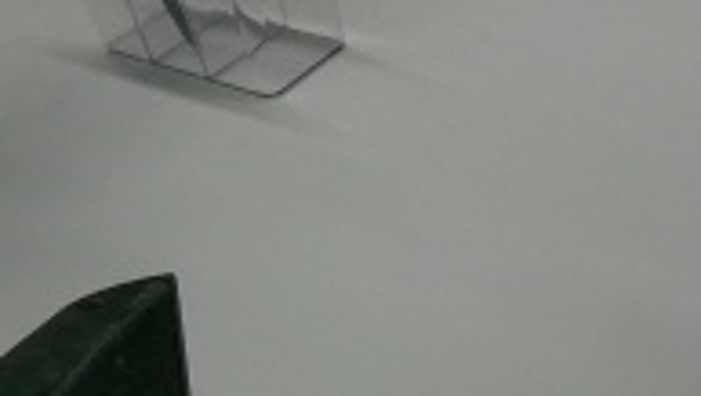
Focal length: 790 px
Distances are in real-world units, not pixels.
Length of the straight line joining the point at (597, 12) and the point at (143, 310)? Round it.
37 cm

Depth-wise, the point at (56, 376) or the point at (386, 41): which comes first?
the point at (56, 376)

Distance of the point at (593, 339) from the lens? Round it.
24 cm

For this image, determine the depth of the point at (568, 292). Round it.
26 cm

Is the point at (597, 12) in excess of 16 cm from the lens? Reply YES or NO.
YES

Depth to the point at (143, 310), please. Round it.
9 cm

